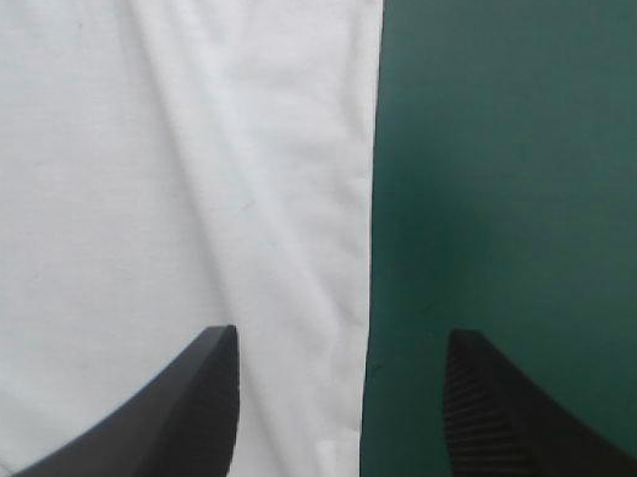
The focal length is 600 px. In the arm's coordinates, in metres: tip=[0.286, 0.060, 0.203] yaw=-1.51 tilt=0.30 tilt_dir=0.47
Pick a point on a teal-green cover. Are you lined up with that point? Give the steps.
Teal-green cover: pixel (556, 131)
Going straight down, the gripper lands at: (373, 267)
Error right in the image: about 0.069 m
Error up in the image: about 0.056 m
Image right, in the arm's axes = (cos(yaw), sin(yaw)) = (cos(-1.51), sin(-1.51)) = (0.061, -0.998)
Image up, in the arm's axes = (-sin(yaw), cos(yaw)) = (0.998, 0.061)
Move = error right * image right + error up * image up = 0.069 * (0.061, -0.998) + 0.056 * (0.998, 0.061) = (0.060, -0.065) m
Target = tip + move = (0.286, 0.060) + (0.060, -0.065) = (0.346, -0.005) m
Length of the move = sqrt(0.060^2 + (-0.065)^2) = 0.088 m
Lined up (within 0.02 m)? 0.088 >= 0.02, so no
